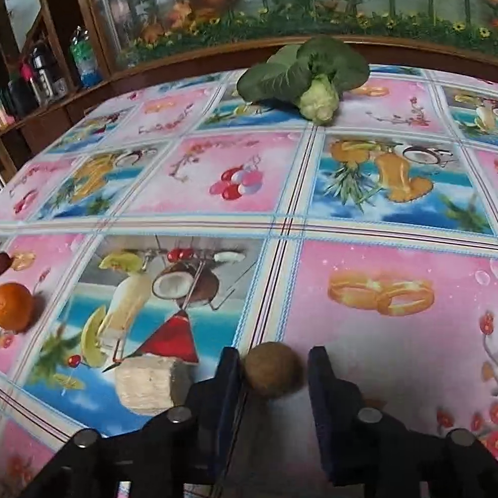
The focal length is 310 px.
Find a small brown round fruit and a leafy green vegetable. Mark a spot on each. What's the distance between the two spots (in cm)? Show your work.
Small brown round fruit: at (273, 368), depth ~ 11.2 cm
Leafy green vegetable: at (311, 78), depth ~ 25.9 cm
Difference across the image ~ 23.4 cm
Depth difference = 25.9 - 11.2 = 14.7 cm
Total distance = sqrt(difference across the image**2 + depth difference**2) = sqrt(23.4**2 + 14.7**2) = 27.6 cm
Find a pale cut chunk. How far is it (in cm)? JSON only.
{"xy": [149, 386], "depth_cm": 10.7}
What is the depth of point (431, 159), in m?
0.22
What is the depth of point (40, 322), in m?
0.17
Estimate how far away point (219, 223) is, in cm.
19.8
